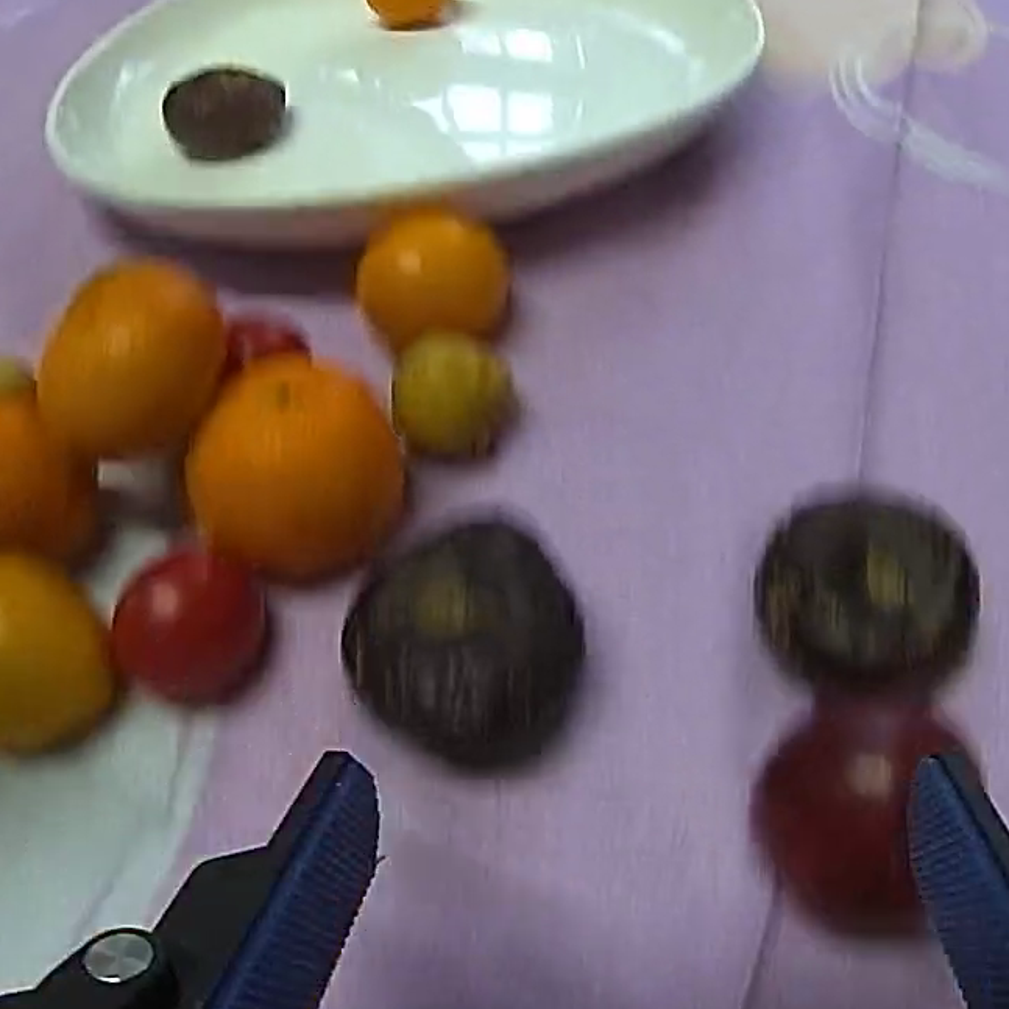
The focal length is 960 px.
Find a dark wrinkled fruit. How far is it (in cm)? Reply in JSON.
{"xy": [463, 643], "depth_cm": 16.2}
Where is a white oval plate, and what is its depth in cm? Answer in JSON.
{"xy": [584, 52], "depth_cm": 33.8}
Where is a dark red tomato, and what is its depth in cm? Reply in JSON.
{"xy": [194, 615], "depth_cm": 16.2}
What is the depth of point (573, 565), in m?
0.199
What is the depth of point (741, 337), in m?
0.243
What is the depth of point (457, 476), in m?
0.213
